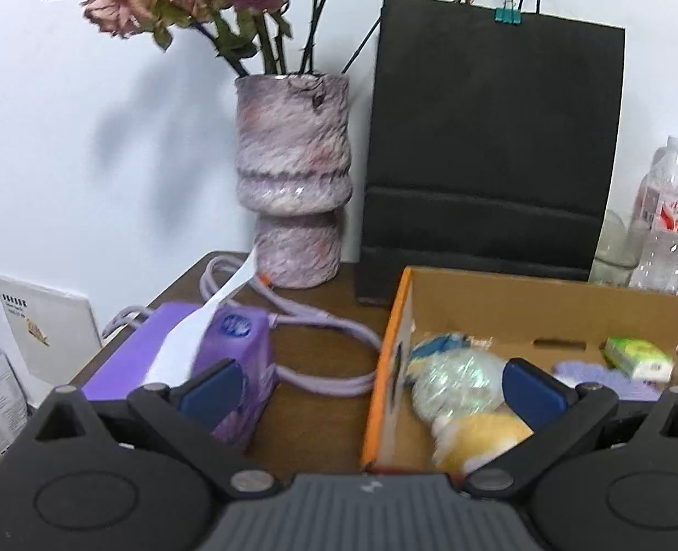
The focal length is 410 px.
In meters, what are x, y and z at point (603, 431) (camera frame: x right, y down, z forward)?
(0.059, 0.037, 0.074)

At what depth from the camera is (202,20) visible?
1.173 ft

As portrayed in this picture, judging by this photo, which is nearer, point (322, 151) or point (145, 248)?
point (322, 151)

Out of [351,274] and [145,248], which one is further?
[145,248]

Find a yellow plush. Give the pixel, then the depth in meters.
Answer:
(481, 442), 0.201 meters

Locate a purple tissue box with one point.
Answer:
[202,361]

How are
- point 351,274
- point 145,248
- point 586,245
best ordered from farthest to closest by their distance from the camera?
1. point 145,248
2. point 351,274
3. point 586,245

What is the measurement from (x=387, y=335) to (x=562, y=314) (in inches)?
8.04

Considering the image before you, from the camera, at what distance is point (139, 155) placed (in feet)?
1.92

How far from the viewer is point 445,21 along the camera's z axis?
33.8cm

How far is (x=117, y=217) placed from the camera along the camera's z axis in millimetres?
644

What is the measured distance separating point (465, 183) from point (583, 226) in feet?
0.45

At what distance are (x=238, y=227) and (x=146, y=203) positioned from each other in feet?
0.58

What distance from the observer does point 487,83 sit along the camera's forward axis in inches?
13.83

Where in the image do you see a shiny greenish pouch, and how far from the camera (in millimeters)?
(457, 379), 264 millimeters

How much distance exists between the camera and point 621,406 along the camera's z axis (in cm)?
7.8

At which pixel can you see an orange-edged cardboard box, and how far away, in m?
(542,297), 0.355 m

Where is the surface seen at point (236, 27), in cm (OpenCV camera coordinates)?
(-12.1, -27.5, 38.9)

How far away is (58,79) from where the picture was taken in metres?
0.56

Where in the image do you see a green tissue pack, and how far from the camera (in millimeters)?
[637, 357], 290 millimeters

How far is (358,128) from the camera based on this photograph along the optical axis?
0.49 metres

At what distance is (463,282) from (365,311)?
12.1cm

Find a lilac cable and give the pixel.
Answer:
(329, 320)
